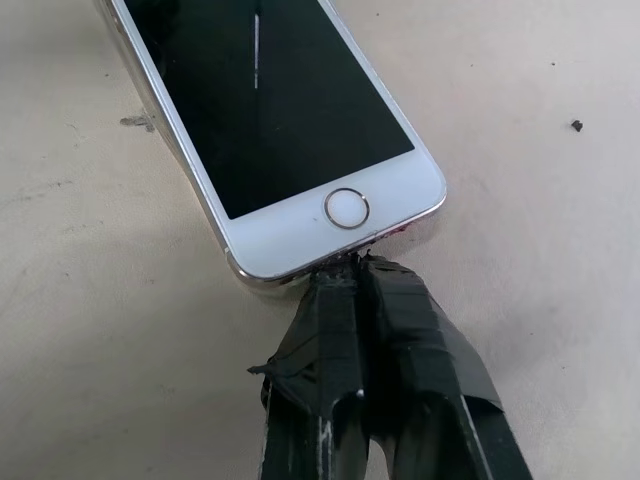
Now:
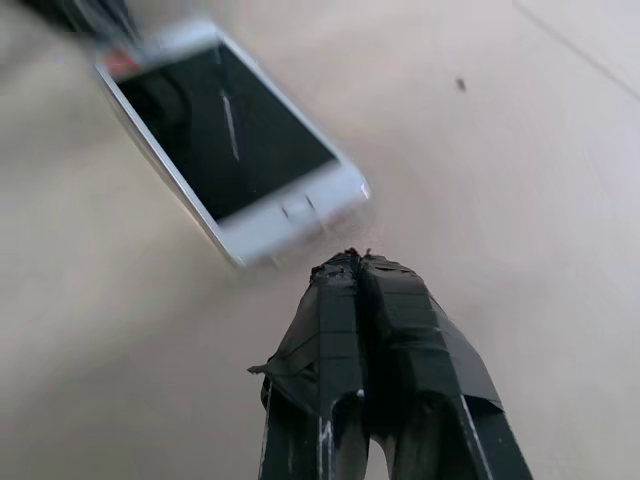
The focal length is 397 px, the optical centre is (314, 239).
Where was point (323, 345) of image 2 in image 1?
on the gripper
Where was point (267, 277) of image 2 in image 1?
hidden
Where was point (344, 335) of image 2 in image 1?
on the gripper
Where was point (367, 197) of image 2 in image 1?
moved
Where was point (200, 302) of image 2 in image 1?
[181, 420]
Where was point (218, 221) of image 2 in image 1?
moved
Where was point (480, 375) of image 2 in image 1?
on the gripper
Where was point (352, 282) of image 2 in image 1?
on the gripper
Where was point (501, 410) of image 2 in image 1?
on the gripper
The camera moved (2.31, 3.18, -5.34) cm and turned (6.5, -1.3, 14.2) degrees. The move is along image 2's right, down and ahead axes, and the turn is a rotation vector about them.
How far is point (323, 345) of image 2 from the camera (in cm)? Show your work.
Same point in image 1: it moves with the camera, so can't triangulate
Depth by eye ~ 6.2 cm
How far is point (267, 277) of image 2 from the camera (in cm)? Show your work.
Same point in image 1: hidden, so can't triangulate
Depth by eye ~ 13.5 cm
